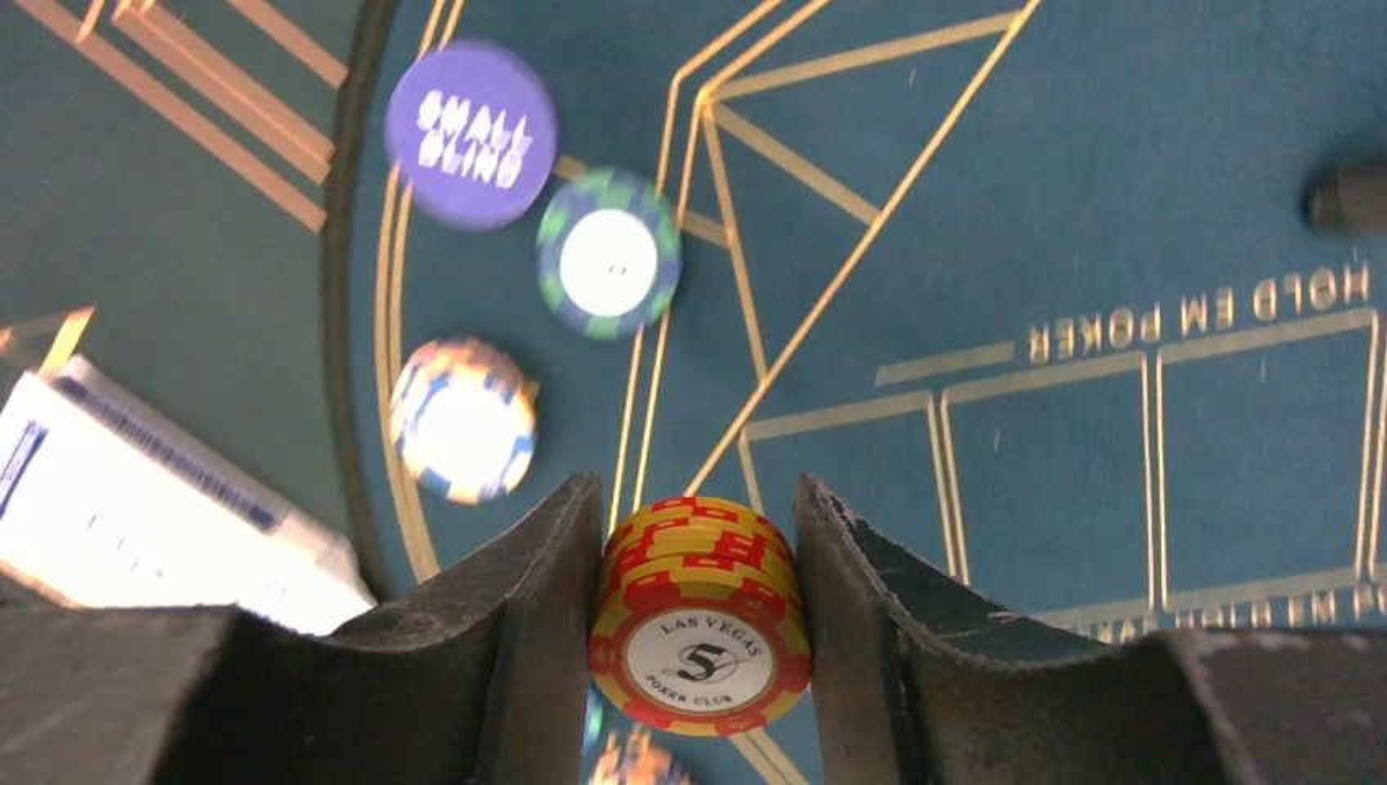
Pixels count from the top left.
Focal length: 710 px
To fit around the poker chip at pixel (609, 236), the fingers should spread 4 cm.
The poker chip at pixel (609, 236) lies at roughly 20 cm from the camera.
